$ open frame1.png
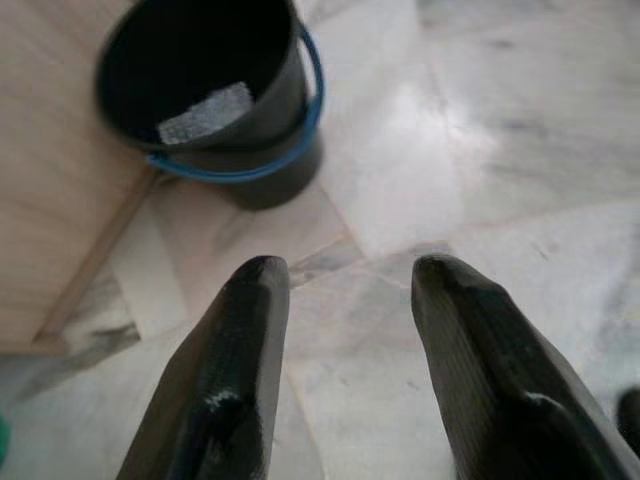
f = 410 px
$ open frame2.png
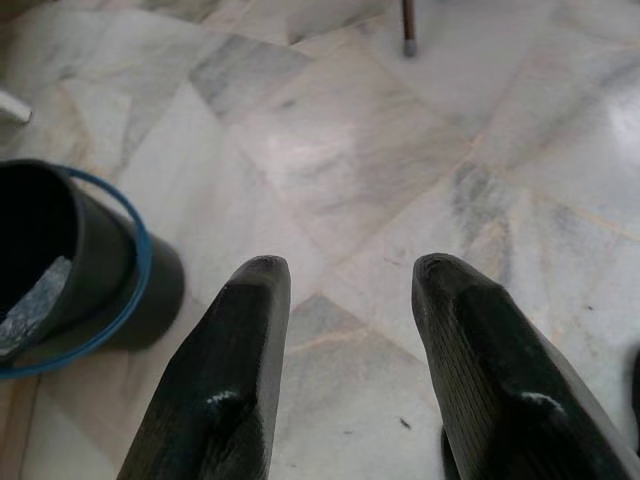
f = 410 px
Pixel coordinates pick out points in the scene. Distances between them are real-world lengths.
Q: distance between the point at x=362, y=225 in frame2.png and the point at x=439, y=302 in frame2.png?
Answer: 62.3 centimeters
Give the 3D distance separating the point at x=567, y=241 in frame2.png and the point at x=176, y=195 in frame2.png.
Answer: 70.8 centimeters
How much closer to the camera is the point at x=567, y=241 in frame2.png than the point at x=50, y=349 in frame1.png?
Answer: 17.5 centimeters
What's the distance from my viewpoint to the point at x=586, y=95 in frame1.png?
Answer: 72.3 centimeters
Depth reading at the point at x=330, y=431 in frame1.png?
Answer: 61.0 centimeters
